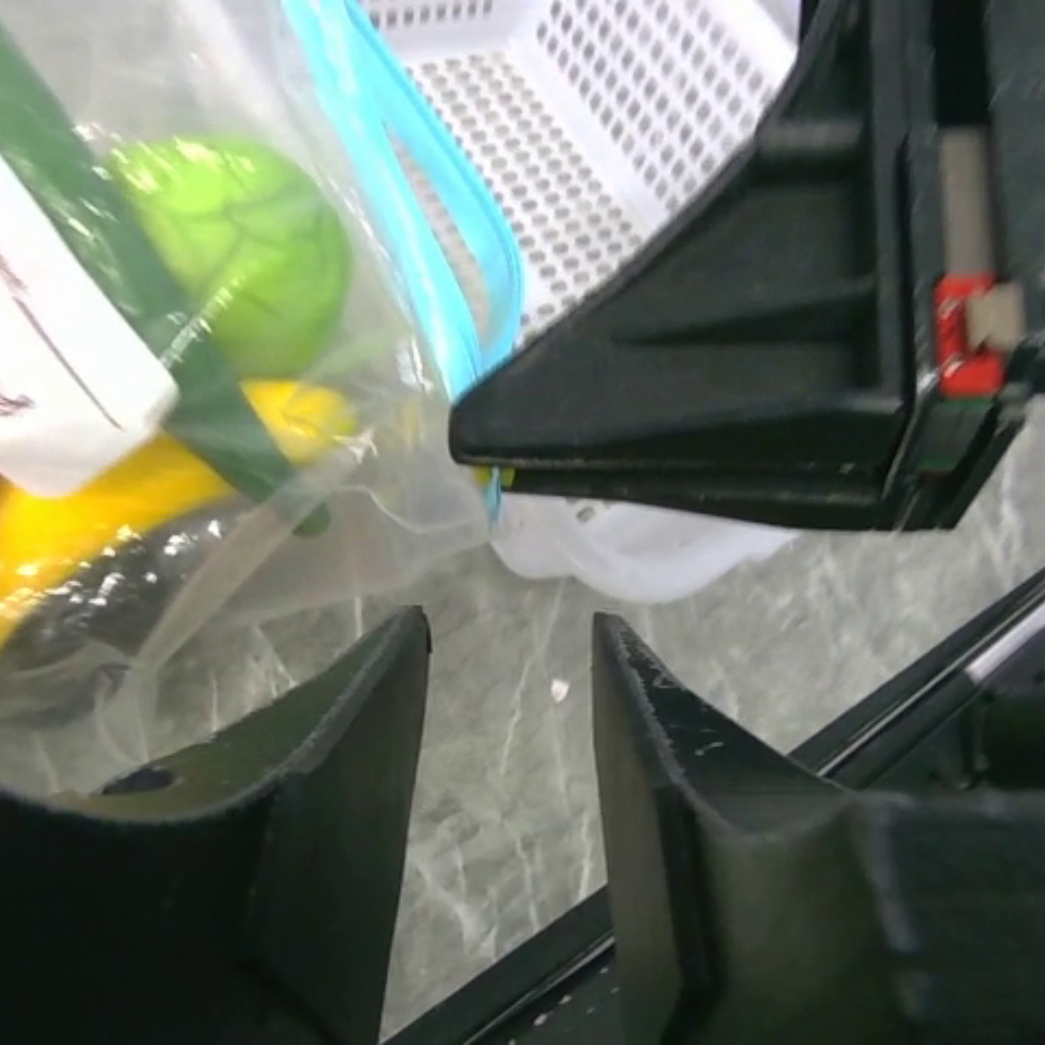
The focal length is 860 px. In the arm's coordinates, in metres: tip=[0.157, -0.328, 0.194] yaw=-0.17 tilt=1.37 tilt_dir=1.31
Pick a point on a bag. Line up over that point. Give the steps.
Bag: pixel (179, 436)
Going straight down, the gripper lands at: (315, 790)
Offset right in the picture: about -0.062 m
Offset up in the picture: about 0.047 m
Picture right, in the arm's axes = (cos(yaw), sin(yaw)) = (cos(-0.17), sin(-0.17)) = (0.986, -0.169)
Picture up, in the arm's axes = (-sin(yaw), cos(yaw)) = (0.169, 0.986)
Move = offset right * picture right + offset up * picture up = -0.062 * (0.986, -0.169) + 0.047 * (0.169, 0.986) = (-0.053, 0.057) m
New position = tip + move = (0.157, -0.328) + (-0.053, 0.057) = (0.104, -0.271) m
Distance to move = sqrt((-0.053)^2 + 0.057^2) = 0.078 m
Lined up already (within 0.02 m)? 0.078 >= 0.02, so no
